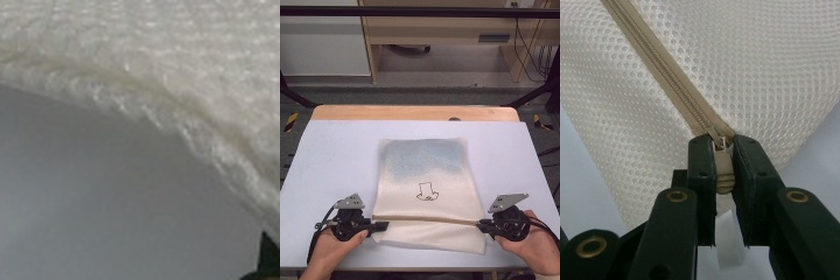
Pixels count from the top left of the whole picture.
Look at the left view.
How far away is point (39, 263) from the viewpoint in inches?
5.38

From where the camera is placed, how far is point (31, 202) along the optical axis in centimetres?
14.4

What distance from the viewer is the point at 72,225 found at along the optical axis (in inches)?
5.58

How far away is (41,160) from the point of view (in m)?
0.151

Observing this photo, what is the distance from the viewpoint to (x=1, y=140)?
0.152 metres

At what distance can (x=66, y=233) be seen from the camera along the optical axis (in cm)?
14.1

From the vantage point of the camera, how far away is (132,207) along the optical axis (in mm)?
146

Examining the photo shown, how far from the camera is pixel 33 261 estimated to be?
137 millimetres

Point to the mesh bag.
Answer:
[142,8]
